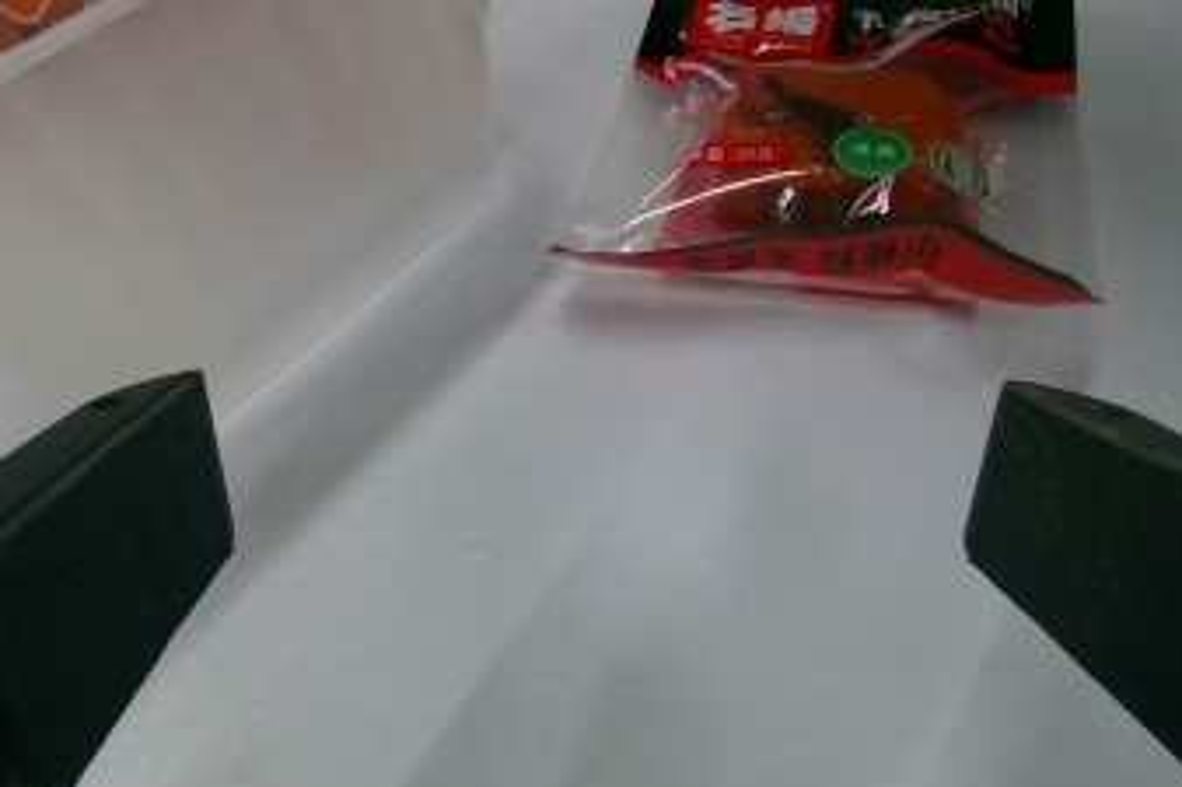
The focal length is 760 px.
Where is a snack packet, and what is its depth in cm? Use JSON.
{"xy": [841, 145], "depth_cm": 17.0}
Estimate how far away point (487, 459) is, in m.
0.17
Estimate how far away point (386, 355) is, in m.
0.19
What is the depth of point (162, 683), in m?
0.15
